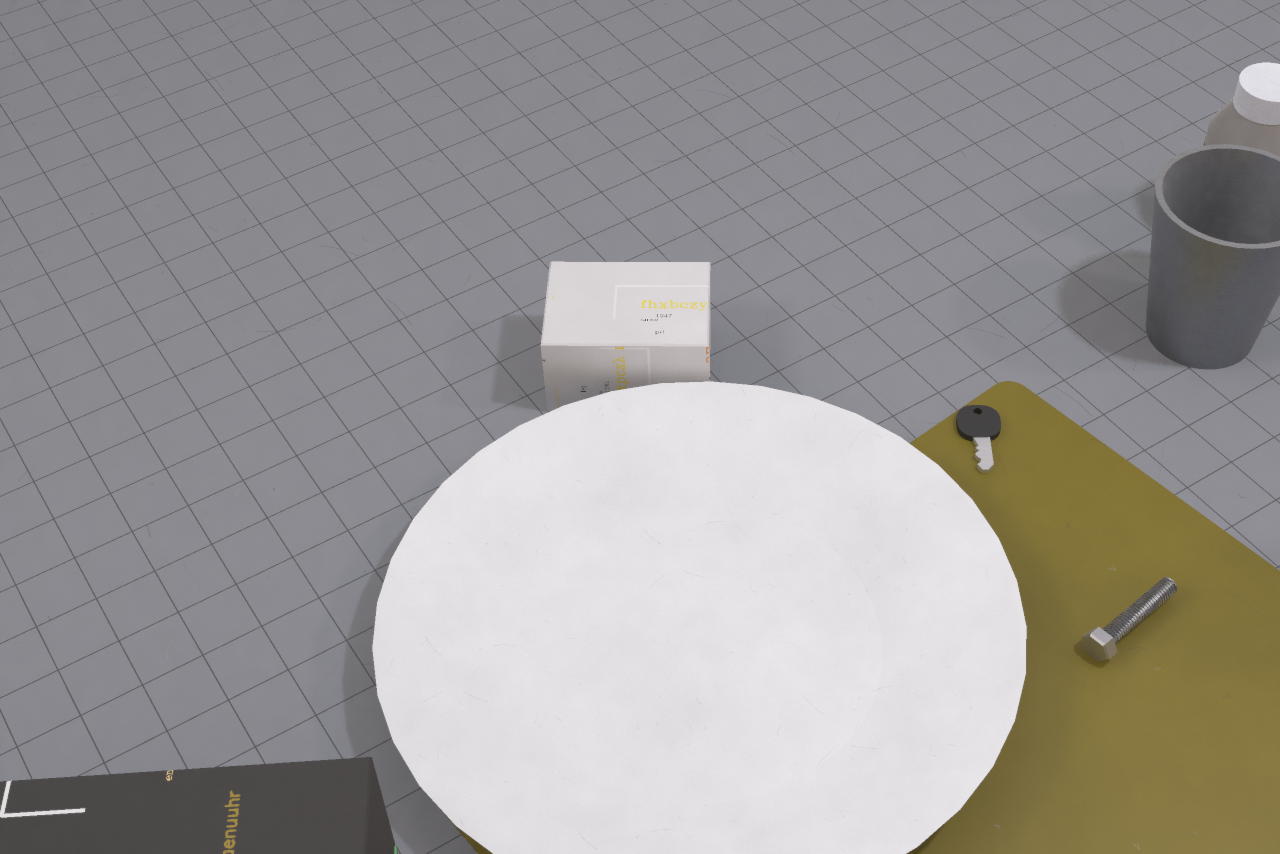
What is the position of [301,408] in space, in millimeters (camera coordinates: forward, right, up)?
(813, -157, 9)

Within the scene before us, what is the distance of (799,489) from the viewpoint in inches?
29.83

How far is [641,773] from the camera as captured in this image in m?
0.67

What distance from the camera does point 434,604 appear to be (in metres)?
0.71

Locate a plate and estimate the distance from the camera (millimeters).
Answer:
(699, 632), 714 millimeters

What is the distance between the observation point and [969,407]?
794 mm

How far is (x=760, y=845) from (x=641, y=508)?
174 mm

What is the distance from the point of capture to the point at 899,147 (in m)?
0.93

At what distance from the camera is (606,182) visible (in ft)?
3.01

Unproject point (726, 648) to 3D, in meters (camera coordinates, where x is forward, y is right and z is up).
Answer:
(0.708, 0.035, -0.090)

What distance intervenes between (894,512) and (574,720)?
0.16 meters

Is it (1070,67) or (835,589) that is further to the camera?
(1070,67)

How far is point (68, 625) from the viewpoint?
0.73 metres

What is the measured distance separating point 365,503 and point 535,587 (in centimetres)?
9.3

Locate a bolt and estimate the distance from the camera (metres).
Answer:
[1126, 621], 0.704 metres

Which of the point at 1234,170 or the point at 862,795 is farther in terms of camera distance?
the point at 1234,170

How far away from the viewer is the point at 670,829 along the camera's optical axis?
2.126 feet

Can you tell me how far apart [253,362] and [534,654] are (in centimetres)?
22.6
